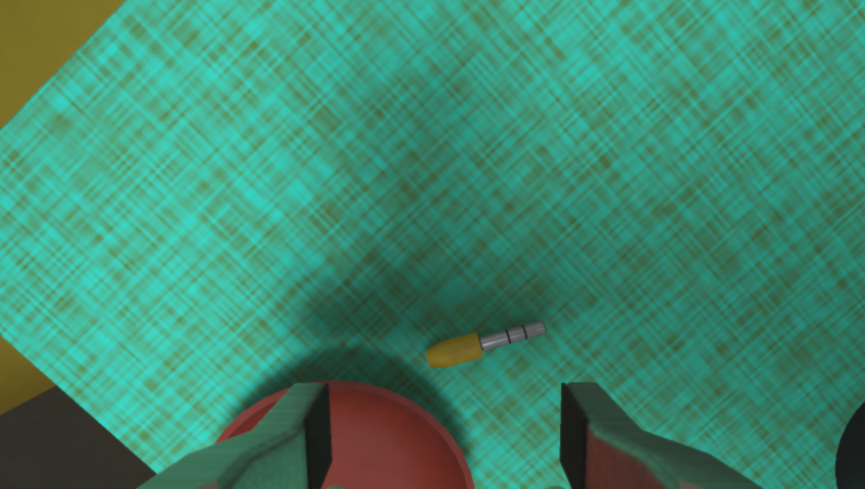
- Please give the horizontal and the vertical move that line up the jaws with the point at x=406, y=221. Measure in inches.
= 0.7 to the left and 2.1 up
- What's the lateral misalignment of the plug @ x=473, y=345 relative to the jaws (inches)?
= 0.5 to the right
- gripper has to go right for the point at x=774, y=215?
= yes
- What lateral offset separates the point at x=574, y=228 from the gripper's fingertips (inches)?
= 2.3 to the right
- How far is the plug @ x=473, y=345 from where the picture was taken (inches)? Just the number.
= 7.6
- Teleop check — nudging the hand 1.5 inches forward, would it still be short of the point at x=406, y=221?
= yes
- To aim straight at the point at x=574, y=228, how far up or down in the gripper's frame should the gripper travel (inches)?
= 1.9 up
